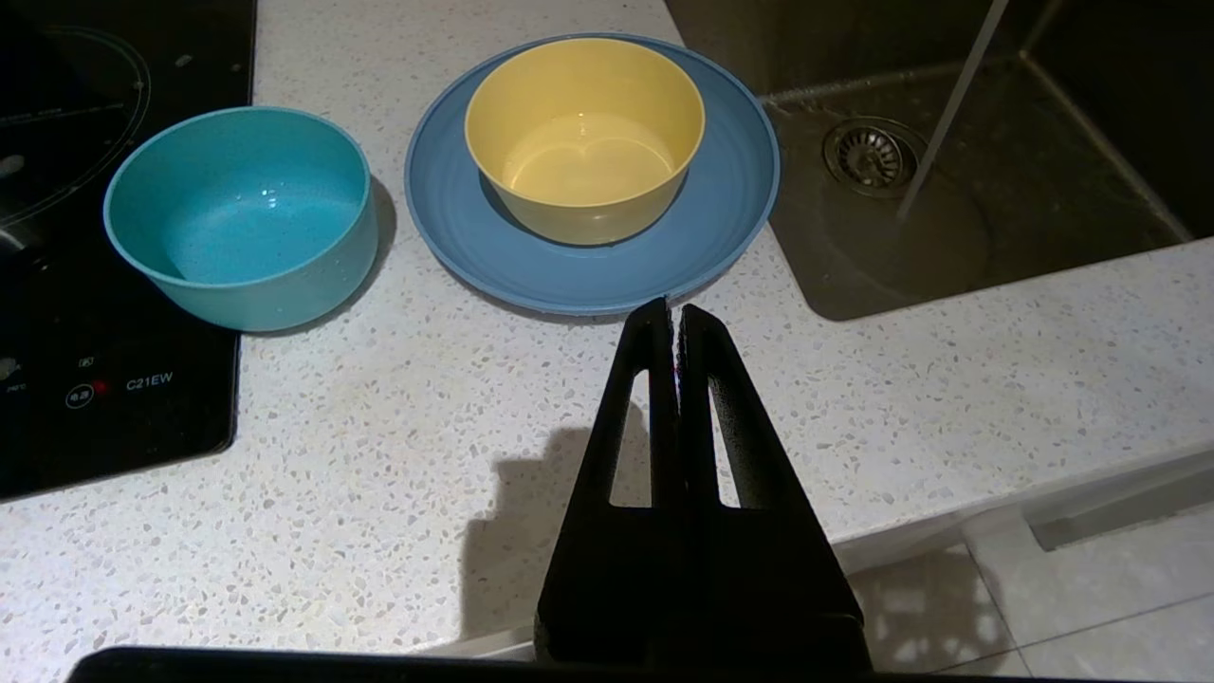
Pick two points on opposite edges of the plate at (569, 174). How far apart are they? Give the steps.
Real span ≈ 20.1 cm
Opposite edges: (404, 181), (778, 167)
Span in the image = √((778 − 404)² + (181 − 167)²) = 374 px
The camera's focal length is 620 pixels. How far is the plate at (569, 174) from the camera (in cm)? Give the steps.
Distance = focal length × real span / span in the image = 620 × 20.1 / 374 = 33.3 cm
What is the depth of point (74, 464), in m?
0.28
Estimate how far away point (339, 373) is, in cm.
31.6
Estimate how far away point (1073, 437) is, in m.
0.30
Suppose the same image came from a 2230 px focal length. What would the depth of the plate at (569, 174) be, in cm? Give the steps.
Distance = focal length × real span / span in the image = 2230 × 20.1 / 374 = 119.8 cm
